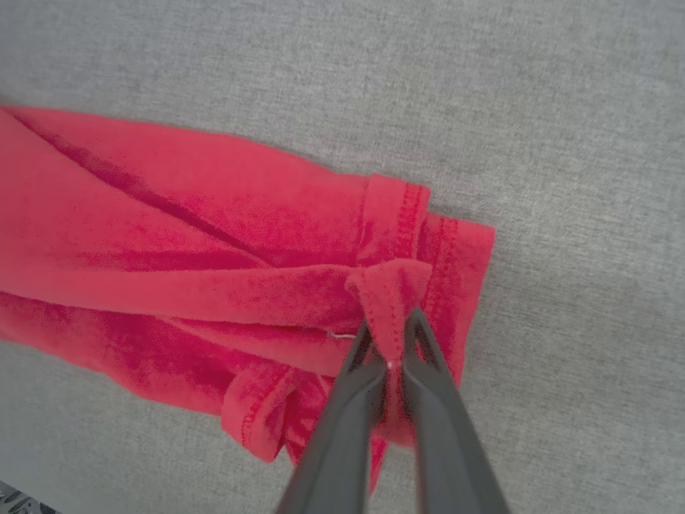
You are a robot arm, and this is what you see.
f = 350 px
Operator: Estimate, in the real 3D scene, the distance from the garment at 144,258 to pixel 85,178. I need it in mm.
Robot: 39 mm
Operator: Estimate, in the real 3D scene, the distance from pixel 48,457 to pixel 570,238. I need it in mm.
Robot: 264 mm
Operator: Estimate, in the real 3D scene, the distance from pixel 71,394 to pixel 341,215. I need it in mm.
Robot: 161 mm
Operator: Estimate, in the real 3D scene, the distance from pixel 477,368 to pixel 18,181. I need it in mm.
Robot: 188 mm
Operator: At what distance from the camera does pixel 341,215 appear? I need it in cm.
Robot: 12.3 cm
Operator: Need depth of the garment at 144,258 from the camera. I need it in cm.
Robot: 13.8 cm
